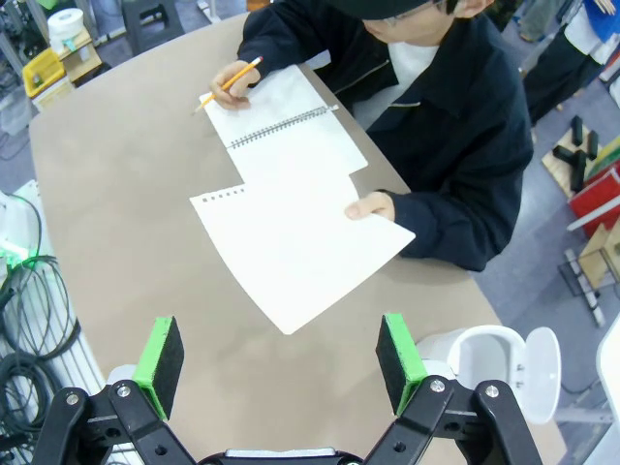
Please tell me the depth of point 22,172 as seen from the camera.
About 1.422 metres

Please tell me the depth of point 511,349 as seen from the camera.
About 0.397 metres

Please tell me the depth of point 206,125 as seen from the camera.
About 0.601 metres

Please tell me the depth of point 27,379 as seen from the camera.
About 0.532 metres

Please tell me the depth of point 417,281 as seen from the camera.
About 0.542 metres

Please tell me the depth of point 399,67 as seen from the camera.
About 0.582 metres

